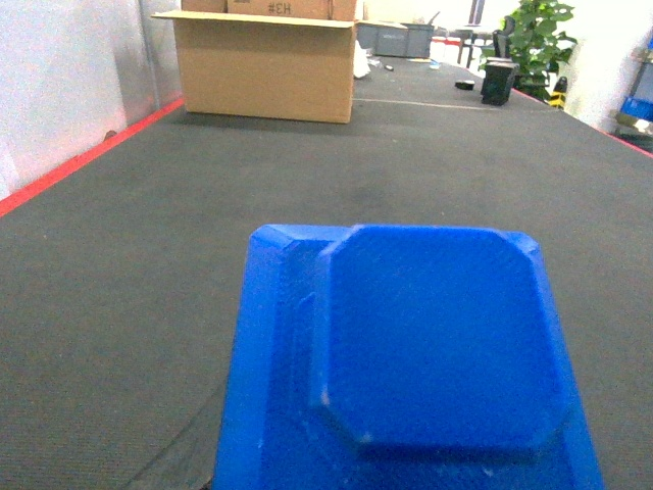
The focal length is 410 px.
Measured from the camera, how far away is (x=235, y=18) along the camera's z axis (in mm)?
940

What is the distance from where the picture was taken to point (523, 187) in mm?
809

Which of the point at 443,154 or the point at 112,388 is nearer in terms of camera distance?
the point at 112,388

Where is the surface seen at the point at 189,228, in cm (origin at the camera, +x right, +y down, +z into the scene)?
(-20.9, -3.9, 58.9)

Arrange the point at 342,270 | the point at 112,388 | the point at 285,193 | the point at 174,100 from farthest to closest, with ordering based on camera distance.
1. the point at 174,100
2. the point at 285,193
3. the point at 112,388
4. the point at 342,270

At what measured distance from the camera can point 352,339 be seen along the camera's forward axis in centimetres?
6.4

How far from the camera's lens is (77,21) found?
812 millimetres

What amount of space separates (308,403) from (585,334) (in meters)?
0.464

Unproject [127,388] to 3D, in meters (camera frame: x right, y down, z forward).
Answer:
(-0.176, 0.112, 0.346)

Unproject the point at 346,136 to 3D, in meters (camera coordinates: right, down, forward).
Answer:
(0.027, -0.302, 1.045)

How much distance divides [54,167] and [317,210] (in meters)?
0.520

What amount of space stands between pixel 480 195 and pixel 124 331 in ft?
2.042

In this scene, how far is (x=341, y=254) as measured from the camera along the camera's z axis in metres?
0.068

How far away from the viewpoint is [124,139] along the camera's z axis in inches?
36.82

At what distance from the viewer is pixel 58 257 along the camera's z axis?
20.03 inches

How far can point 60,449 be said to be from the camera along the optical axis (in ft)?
0.981

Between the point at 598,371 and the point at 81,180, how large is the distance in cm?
80.7

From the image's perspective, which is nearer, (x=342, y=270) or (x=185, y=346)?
(x=342, y=270)

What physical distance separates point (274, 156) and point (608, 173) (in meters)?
0.746

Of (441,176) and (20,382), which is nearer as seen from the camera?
(20,382)

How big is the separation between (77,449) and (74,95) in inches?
30.33

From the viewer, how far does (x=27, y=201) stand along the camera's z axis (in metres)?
0.636

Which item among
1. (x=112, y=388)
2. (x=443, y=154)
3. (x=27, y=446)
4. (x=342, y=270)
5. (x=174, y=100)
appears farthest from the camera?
(x=174, y=100)
